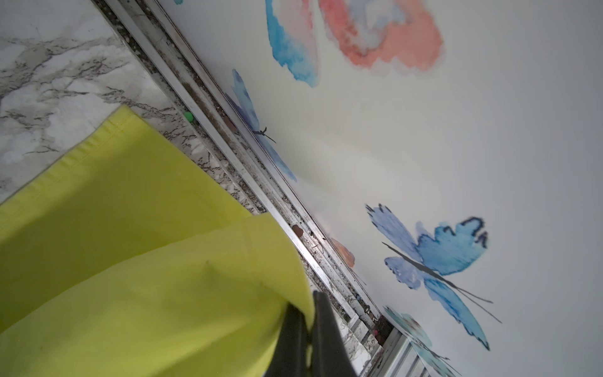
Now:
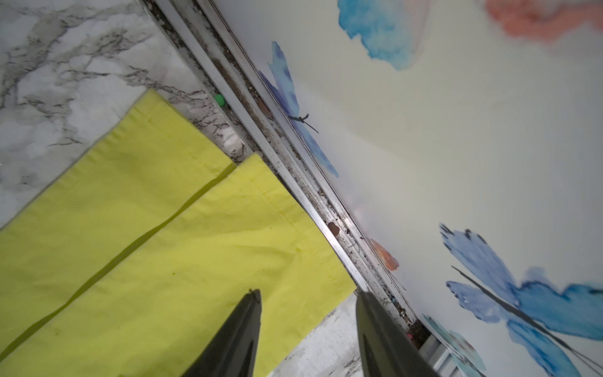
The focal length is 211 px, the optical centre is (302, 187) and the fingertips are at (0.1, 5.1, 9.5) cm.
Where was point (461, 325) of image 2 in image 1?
[405, 302]
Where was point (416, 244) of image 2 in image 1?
[359, 231]
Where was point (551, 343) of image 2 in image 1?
[447, 288]
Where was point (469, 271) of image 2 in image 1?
[391, 242]
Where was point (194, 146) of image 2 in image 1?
[162, 153]
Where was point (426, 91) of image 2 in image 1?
[329, 101]
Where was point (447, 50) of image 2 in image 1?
[331, 73]
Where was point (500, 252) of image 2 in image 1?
[399, 216]
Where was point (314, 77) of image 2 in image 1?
[265, 96]
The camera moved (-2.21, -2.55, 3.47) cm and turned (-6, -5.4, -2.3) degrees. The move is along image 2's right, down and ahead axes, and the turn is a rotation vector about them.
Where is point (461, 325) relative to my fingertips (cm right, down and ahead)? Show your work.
In image 1: (405, 302)
Lens distortion: small
Without the rotation = (405, 302) rotated by (6, 5.4, 2.3) degrees = (420, 284)
Shift in x = 420 − 461 = -41 px
Pixels from centre = 420 − 302 = 118 px
Depth = (focal length × move right − pixels from centre × move ahead) ÷ shift = (211 × (-2.21) − 118 × 3.47) ÷ (-41) = (-466.31 − 409.46) ÷ (-41) = -875.77 ÷ (-41) = 21.4 cm
Right of the camera ≈ 16.1 cm
Down from the camera ≈ 13.1 cm
From the fingertips = (right, down, depth) − fingertips = (16.1, 13.1, 21.4) − (0.1, 5.1, 9.5) = (16.0, 8.0, 11.9) cm
Would the fingertips close on that exact spot? no
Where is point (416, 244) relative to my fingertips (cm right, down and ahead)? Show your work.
In image 1: (359, 231)
Lens distortion: small
Without the rotation = (359, 231) rotated by (6, 5.4, 2.3) degrees = (378, 212)
Shift in x = 378 − 416 = -38 px
Pixels from centre = 378 − 302 = 76 px
Depth = (focal length × move right − pixels from centre × move ahead) ÷ shift = (211 × (-2.21) − 76 × 3.47) ÷ (-38) = (-466.31 − 263.72) ÷ (-38) = -730.03 ÷ (-38) = 19.2 cm
Right of the camera ≈ 10.4 cm
Down from the camera ≈ 4.9 cm
From the fingertips = (right, down, depth) − fingertips = (10.4, 4.9, 19.2) − (0.1, 5.1, 9.5) = (10.3, -0.2, 9.7) cm
Would the fingertips close on that exact spot? no
